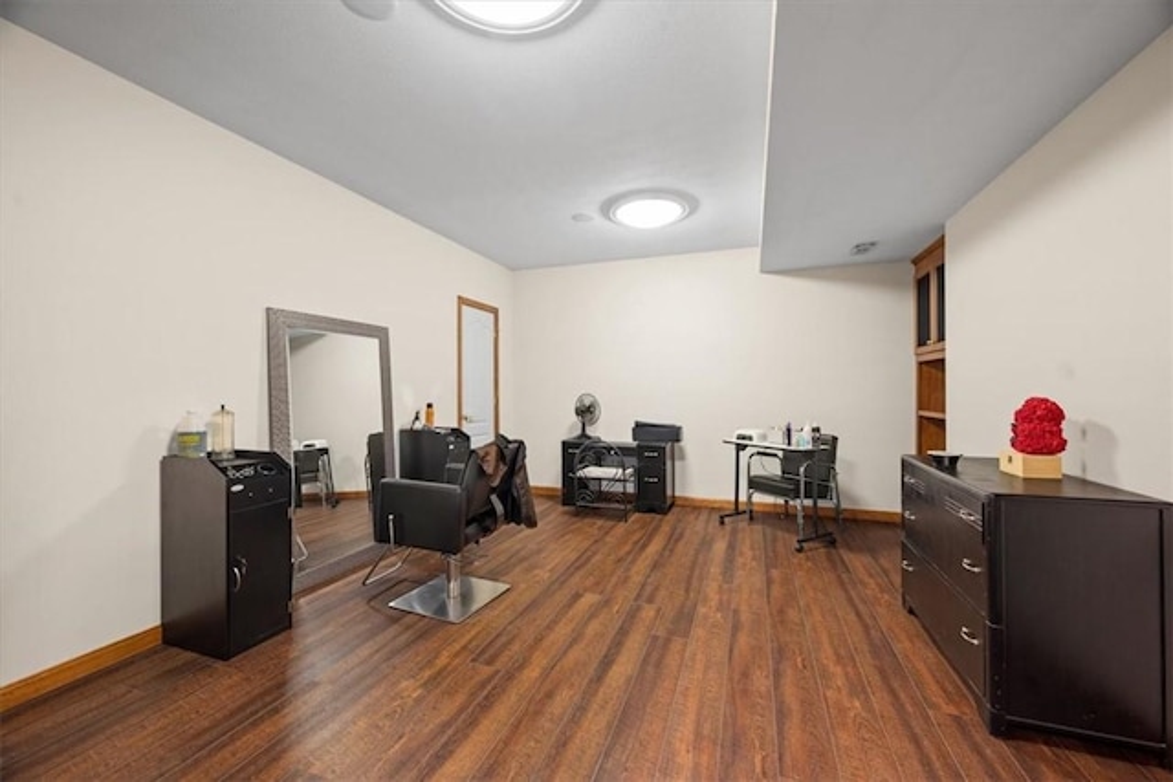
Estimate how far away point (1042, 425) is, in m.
1.851
